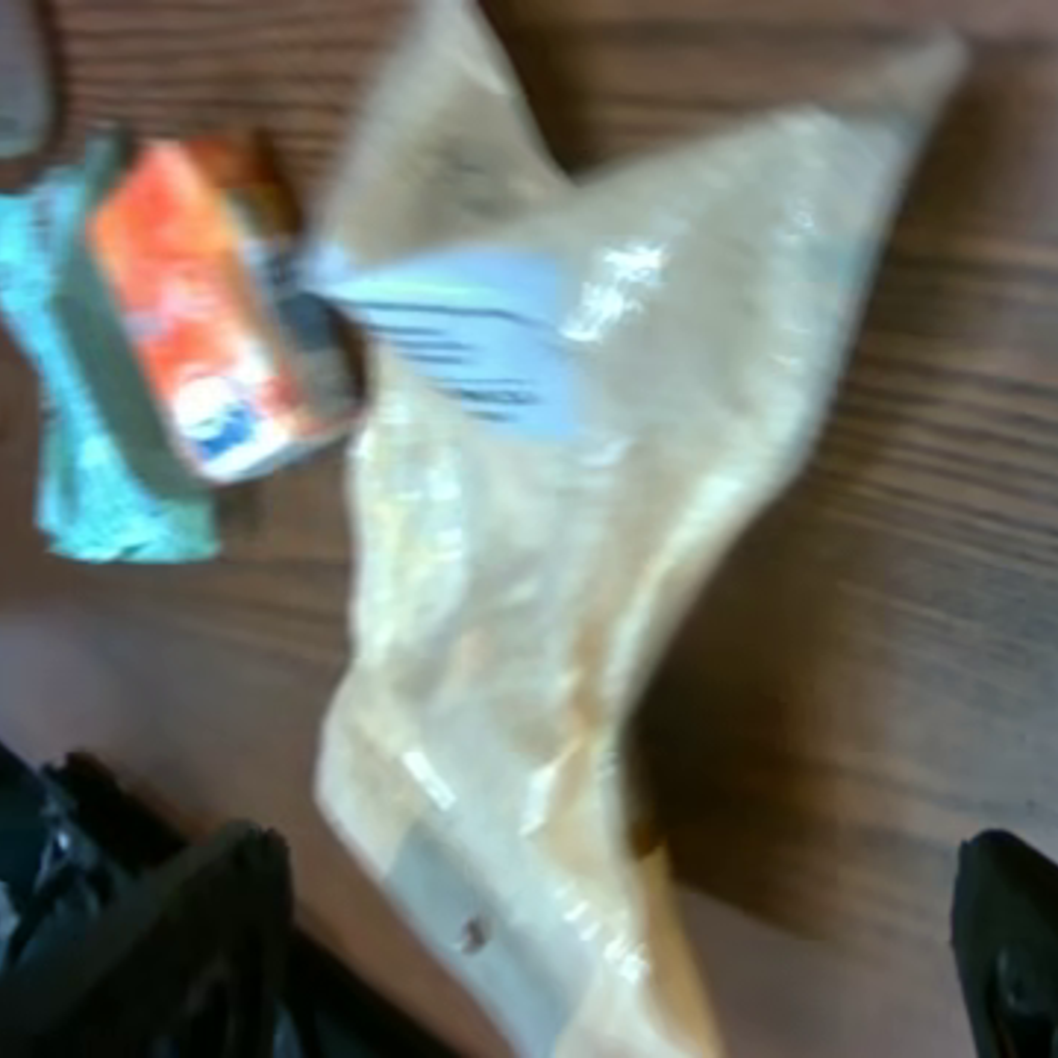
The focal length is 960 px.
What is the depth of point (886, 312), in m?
0.147
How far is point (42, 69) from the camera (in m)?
0.266
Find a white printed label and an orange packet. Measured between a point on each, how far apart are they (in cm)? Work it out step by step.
White printed label: at (462, 307), depth ≈ 16.4 cm
Orange packet: at (189, 230), depth ≈ 21.6 cm
Gap in the image plane ≈ 7.8 cm
Depth gap = 21.6 - 16.4 = 5.2 cm
Distance = √(gap in the image plane² + depth gap²) = √(7.8² + 5.2²) = 9.4 cm
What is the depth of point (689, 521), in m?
0.165
